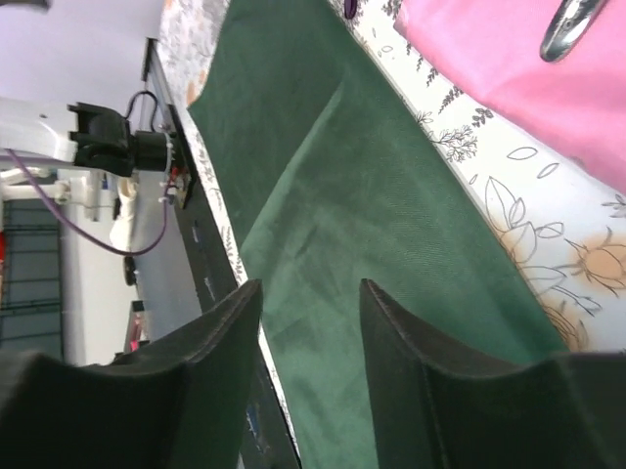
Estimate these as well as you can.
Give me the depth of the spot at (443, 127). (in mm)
195mm.

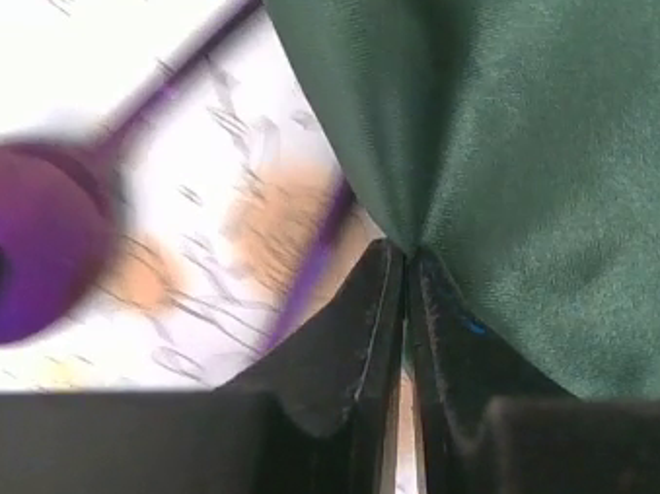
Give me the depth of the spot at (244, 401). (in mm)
35mm.

